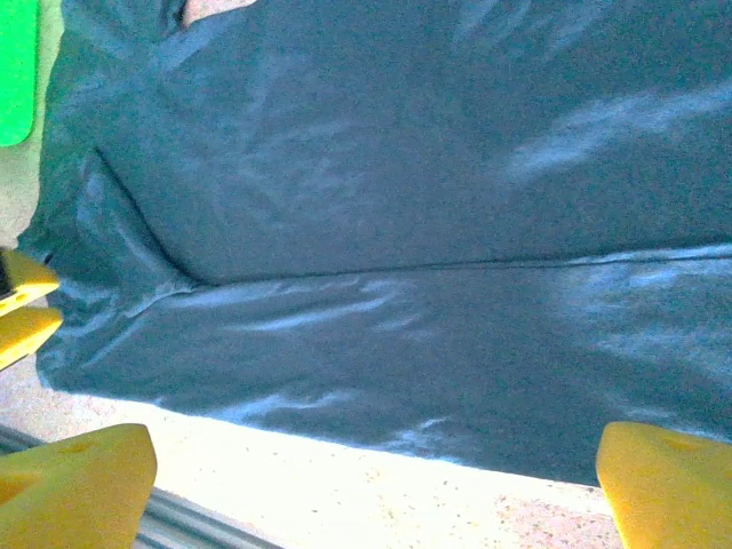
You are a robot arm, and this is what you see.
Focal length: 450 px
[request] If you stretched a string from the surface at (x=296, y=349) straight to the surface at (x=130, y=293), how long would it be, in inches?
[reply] 7.5
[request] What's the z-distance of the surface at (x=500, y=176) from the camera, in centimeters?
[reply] 25.3
